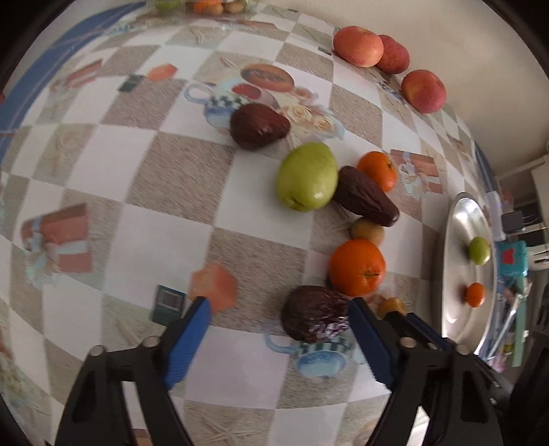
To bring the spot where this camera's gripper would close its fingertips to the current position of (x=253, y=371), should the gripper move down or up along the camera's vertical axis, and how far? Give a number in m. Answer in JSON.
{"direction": "down", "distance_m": 0.051}

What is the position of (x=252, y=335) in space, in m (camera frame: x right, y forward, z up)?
(-0.016, 0.125, -0.060)

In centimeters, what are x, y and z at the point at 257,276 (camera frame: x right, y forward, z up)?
(-1.3, 13.2, -2.2)

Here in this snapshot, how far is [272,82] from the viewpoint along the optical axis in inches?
6.16

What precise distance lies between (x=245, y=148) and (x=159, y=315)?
128mm

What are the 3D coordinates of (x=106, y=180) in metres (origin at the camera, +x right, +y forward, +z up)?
(-0.122, 0.109, 0.043)

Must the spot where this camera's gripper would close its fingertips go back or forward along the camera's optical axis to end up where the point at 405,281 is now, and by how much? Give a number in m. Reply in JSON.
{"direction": "forward", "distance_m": 0.040}

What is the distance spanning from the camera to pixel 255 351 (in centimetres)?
12.3

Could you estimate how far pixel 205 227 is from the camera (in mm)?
127

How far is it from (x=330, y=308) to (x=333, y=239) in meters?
0.057

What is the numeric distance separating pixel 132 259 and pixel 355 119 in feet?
0.745

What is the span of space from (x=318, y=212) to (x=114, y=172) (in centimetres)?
15.5

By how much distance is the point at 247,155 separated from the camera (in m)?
0.142

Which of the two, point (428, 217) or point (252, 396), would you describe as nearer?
point (252, 396)

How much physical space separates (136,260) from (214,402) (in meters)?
0.109

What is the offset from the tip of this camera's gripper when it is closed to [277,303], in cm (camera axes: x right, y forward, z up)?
(0.0, 0.2, -0.5)

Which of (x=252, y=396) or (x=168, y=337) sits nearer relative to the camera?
(x=168, y=337)

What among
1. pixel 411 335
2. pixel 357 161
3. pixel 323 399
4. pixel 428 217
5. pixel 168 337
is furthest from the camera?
pixel 428 217

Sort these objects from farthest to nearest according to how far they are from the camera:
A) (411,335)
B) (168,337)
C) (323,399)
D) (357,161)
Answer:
(357,161)
(323,399)
(411,335)
(168,337)

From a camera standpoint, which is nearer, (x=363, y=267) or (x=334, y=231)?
(x=363, y=267)

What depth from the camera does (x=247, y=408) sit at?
0.114 meters

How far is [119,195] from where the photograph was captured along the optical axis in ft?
0.364

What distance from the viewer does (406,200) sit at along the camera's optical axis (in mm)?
185

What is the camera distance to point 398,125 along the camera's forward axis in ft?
0.642

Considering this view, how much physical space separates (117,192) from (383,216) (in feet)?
0.596

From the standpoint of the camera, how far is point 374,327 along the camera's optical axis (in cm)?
8.3

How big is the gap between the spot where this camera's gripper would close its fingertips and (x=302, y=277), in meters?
0.022
